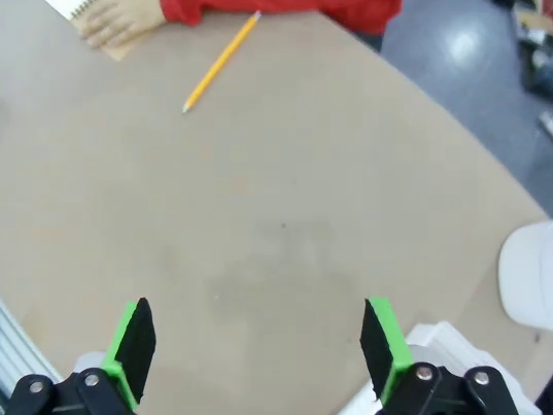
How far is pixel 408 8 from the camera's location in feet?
4.828

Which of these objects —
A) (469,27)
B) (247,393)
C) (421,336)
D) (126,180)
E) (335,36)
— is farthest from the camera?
(469,27)

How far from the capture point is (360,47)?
1.522ft

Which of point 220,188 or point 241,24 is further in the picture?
point 241,24

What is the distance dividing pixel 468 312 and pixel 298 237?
239mm

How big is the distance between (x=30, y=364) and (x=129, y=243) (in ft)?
1.225

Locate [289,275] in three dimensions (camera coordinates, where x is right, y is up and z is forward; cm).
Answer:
(1.5, -7.8, 42.2)

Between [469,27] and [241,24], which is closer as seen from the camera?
[241,24]

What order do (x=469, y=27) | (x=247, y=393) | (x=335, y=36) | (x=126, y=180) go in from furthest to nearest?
(x=469, y=27) > (x=335, y=36) > (x=126, y=180) > (x=247, y=393)

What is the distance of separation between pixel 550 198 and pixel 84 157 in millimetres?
1751

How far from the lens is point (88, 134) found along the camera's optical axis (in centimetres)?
44.4

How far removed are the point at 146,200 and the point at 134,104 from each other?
13.0cm

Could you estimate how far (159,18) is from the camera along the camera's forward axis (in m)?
0.448

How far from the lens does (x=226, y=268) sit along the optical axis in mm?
422

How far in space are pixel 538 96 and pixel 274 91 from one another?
1643mm

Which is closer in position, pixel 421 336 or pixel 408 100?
pixel 421 336

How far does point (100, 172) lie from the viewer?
43.7cm

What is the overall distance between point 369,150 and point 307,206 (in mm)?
104

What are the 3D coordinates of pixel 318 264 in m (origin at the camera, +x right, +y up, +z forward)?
(0.049, -0.065, 0.424)

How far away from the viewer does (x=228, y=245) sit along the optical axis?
0.426 m

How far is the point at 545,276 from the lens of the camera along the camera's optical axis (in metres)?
0.319

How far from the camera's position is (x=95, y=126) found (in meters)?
0.446

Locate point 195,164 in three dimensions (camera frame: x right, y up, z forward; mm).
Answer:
(-98, 52, 440)
